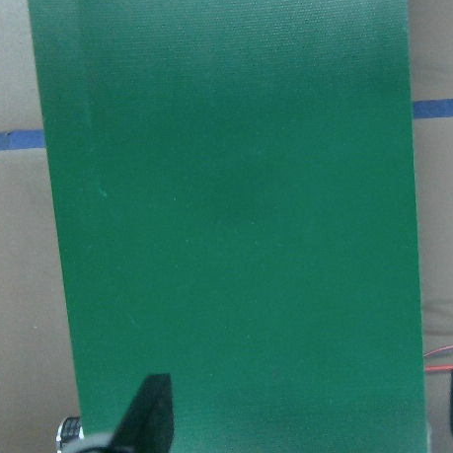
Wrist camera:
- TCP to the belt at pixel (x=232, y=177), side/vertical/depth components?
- Move 0.029 meters left, 0.071 meters up and 0.033 meters forward.
